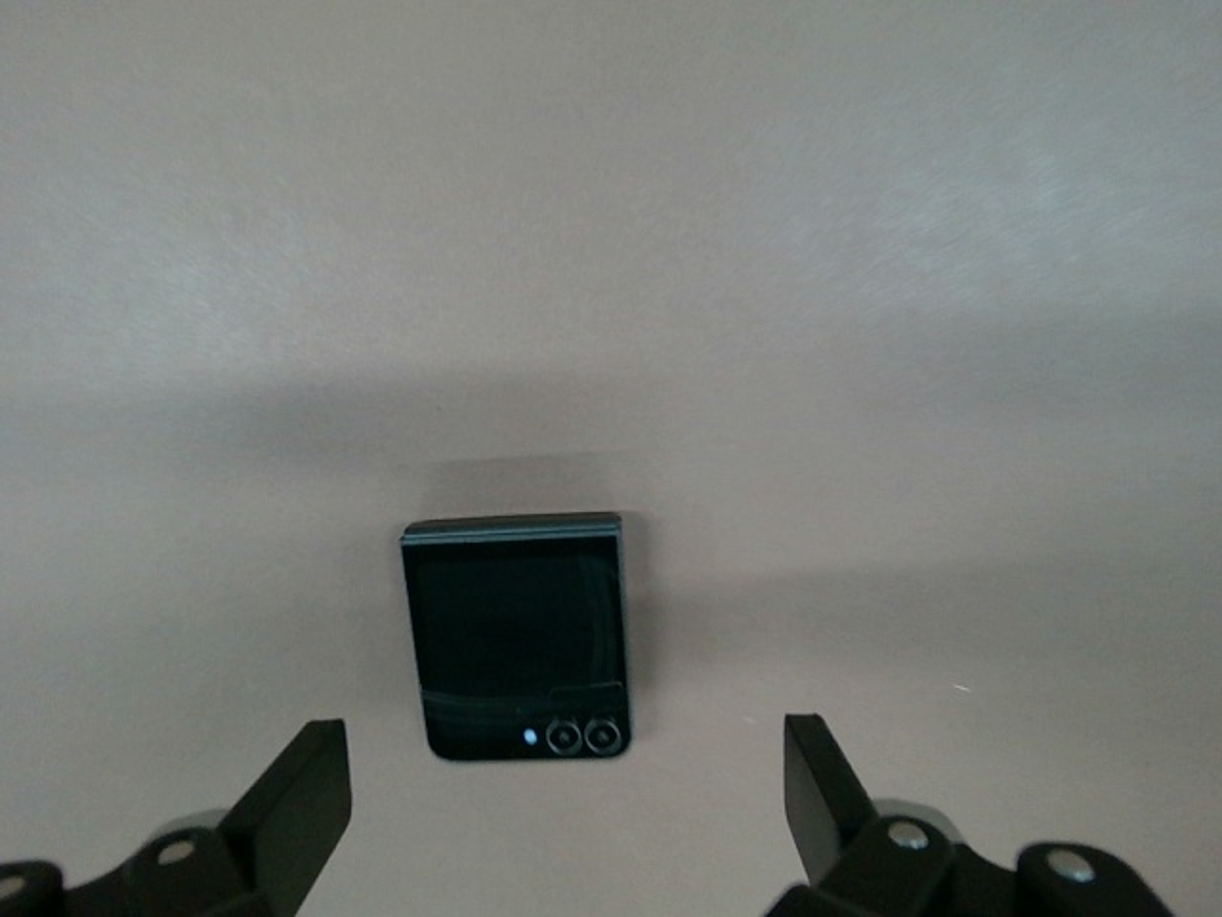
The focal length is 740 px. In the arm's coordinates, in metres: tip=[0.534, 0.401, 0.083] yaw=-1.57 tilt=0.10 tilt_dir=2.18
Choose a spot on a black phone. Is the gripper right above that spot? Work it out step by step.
Black phone: at (516, 597)
Going straight down, the gripper lands at: (597, 613)
Offset right in the picture ~ -0.025 m
Offset up in the picture ~ 0.006 m
Picture right, in the arm's axes = (cos(yaw), sin(yaw)) = (cos(-1.57), sin(-1.57)) = (0.001, -1.000)
Picture up, in the arm's axes = (-sin(yaw), cos(yaw)) = (1.000, 0.001)
Move = offset right * picture right + offset up * picture up = -0.025 * (0.001, -1.000) + 0.006 * (1.000, 0.001) = (0.006, 0.025) m
New position = tip + move = (0.534, 0.401) + (0.006, 0.025) = (0.540, 0.426) m
Length of the move = sqrt(0.006**2 + 0.025**2) = 0.026 m
Lined up (within 0.02 m)? 0.026 >= 0.02, so no
